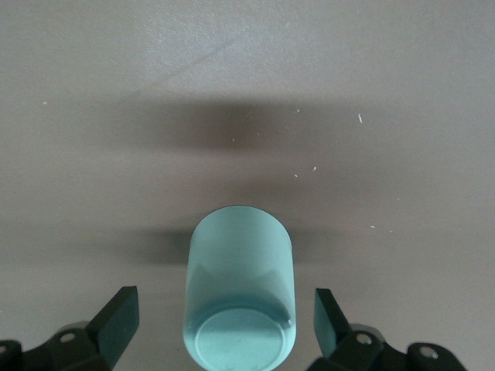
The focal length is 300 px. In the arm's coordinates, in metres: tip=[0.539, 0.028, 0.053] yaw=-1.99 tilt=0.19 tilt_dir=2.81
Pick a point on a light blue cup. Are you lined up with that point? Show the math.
Light blue cup: pixel (240, 322)
Spot straight below the gripper: (229, 295)
Error right in the image ≈ 0.006 m
Error up in the image ≈ 0.005 m (measured in the arm's xy plane; from this camera angle, the point appears below the landing spot)
Image right, in the arm's axes = (cos(yaw), sin(yaw)) = (cos(-1.99), sin(-1.99)) = (-0.407, -0.913)
Image up, in the arm's axes = (-sin(yaw), cos(yaw)) = (0.913, -0.407)
Move = error right * image right + error up * image up = 0.006 * (-0.407, -0.913) + 0.005 * (0.913, -0.407) = (0.002, -0.008) m
Target = tip + move = (0.539, 0.028) + (0.002, -0.008) = (0.541, 0.020) m
Length of the move = sqrt(0.002^2 + (-0.008)^2) = 0.008 m
Lined up (within 0.02 m)? 0.008 < 0.02, so yes
